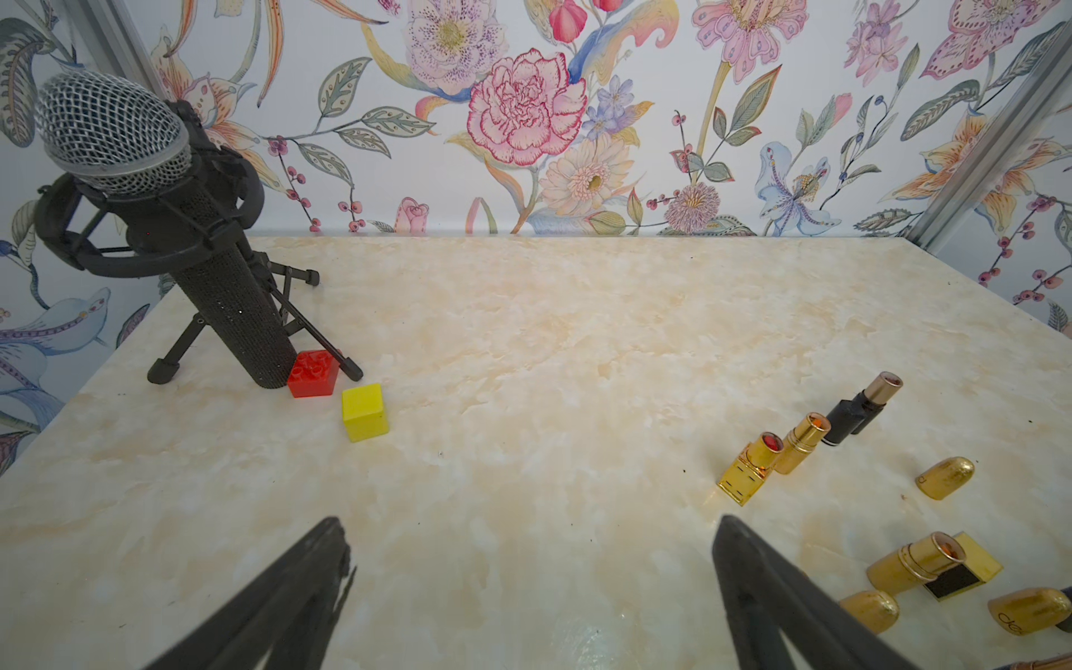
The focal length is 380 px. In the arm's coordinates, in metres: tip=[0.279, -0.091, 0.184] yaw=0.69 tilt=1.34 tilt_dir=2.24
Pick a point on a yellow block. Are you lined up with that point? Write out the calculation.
Yellow block: at (363, 401)
Spot straight below the gripper: below the picture
Gap right in the picture ≈ -0.121 m
Gap up in the picture ≈ 0.153 m
Picture right, in the arm's axes = (cos(yaw), sin(yaw)) = (cos(0.69), sin(0.69)) = (0.771, 0.637)
Picture up, in the arm's axes = (-sin(yaw), cos(yaw)) = (-0.637, 0.771)
Move = gap right * picture right + gap up * picture up = -0.121 * (0.771, 0.637) + 0.153 * (-0.637, 0.771) = (-0.191, 0.041) m
New position = tip + move = (0.279, -0.091) + (-0.191, 0.041) = (0.088, -0.050) m
Distance to move = sqrt((-0.191)^2 + 0.041^2) = 0.195 m
Lined up (within 0.02 m)? 0.195 >= 0.02, so no
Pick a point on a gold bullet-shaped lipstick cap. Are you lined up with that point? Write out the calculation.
Gold bullet-shaped lipstick cap: at (951, 473)
Spot straight below the gripper: below the picture
Gap right in the picture ≈ 0.350 m
Gap up in the picture ≈ 0.117 m
Picture right, in the arm's axes = (cos(yaw), sin(yaw)) = (cos(0.69), sin(0.69)) = (0.771, 0.637)
Picture up, in the arm's axes = (-sin(yaw), cos(yaw)) = (-0.637, 0.771)
Move = gap right * picture right + gap up * picture up = 0.350 * (0.771, 0.637) + 0.117 * (-0.637, 0.771) = (0.195, 0.313) m
New position = tip + move = (0.279, -0.091) + (0.195, 0.313) = (0.474, 0.222) m
Distance to move = sqrt(0.195^2 + 0.313^2) = 0.369 m
Lined up (within 0.02 m)? 0.369 >= 0.02, so no
